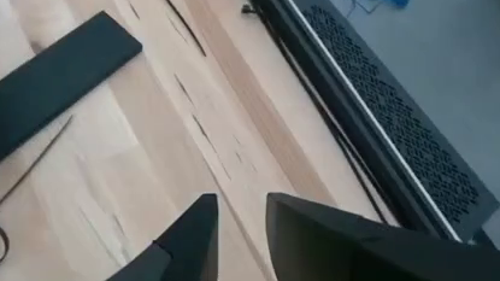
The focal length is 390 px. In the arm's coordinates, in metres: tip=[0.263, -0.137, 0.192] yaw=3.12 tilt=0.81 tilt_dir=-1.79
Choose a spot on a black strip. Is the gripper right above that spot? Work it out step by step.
Black strip: at (40, 89)
Spot straight below the gripper: (162, 276)
Error right in the picture ≈ -0.107 m
Error up in the picture ≈ 0.141 m
Picture right, in the arm's axes = (cos(yaw), sin(yaw)) = (cos(3.12), sin(3.12)) = (-1.000, 0.022)
Picture up, in the arm's axes = (-sin(yaw), cos(yaw)) = (-0.022, -1.000)
Move = error right × picture right + error up × picture up = -0.107 × (-1.000, 0.022) + 0.141 × (-0.022, -1.000) = (0.104, -0.143) m
New position = tip + move = (0.263, -0.137) + (0.104, -0.143) = (0.367, -0.280) m
Length of the move = √(0.104² + (-0.143)²) = 0.177 m
Lined up (within 0.02 m)? 0.177 ≥ 0.02, so no
